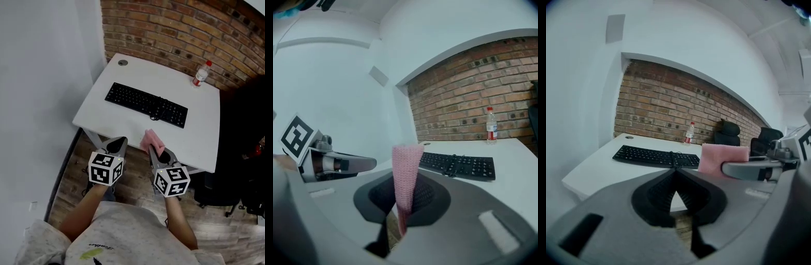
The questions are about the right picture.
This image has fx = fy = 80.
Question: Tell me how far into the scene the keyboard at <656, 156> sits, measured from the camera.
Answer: Depth: 35.7 centimetres.

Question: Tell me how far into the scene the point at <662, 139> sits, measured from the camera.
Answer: Depth: 72.7 centimetres.

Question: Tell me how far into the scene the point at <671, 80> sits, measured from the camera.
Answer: Depth: 64.9 centimetres.

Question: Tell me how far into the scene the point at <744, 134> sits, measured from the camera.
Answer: Depth: 113.4 centimetres.

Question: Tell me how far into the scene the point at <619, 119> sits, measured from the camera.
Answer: Depth: 58.5 centimetres.

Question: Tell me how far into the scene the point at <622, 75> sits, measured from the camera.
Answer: Depth: 50.0 centimetres.

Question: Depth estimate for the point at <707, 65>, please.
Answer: 56.4 centimetres from the camera.

